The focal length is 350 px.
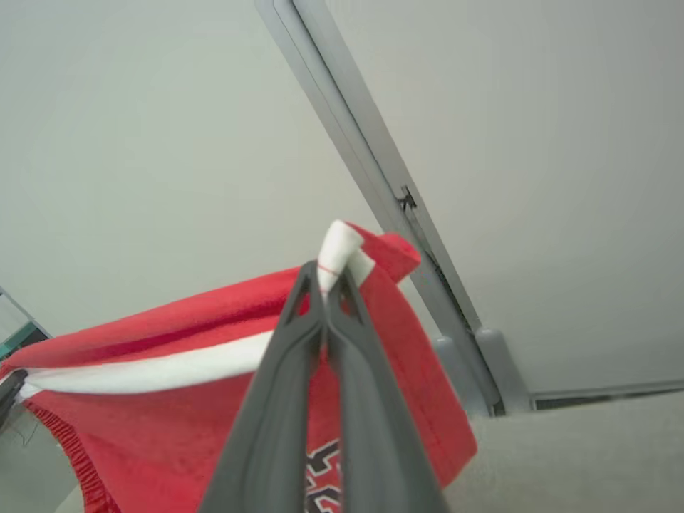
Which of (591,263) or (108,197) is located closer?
(591,263)

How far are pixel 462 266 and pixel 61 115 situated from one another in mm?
688

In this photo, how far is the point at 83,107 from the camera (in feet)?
1.728

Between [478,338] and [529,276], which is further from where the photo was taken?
[478,338]

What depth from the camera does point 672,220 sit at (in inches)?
16.20

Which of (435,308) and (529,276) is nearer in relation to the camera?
(529,276)

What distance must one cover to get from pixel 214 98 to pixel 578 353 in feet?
2.161

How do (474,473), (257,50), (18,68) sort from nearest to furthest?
1. (474,473)
2. (257,50)
3. (18,68)

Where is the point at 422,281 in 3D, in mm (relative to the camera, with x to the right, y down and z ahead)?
(125, 39, 547)

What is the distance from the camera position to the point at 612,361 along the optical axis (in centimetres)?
53.5

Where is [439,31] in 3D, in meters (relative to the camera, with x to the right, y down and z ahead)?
(0.104, -0.241, 0.369)

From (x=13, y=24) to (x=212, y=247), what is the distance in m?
0.454

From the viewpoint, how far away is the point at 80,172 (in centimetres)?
59.6

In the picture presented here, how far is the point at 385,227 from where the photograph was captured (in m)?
0.515

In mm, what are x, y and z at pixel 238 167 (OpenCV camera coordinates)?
(-157, -135, 519)

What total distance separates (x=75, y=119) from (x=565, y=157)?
2.354ft

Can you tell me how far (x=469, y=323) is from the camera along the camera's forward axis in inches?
22.26

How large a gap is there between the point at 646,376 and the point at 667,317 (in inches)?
4.65

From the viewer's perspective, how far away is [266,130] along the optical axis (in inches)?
18.79

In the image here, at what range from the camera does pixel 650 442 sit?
23.5cm

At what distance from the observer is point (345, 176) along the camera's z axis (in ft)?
1.594

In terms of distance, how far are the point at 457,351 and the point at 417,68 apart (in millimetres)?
435

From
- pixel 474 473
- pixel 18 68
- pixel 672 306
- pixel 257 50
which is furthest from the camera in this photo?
pixel 18 68
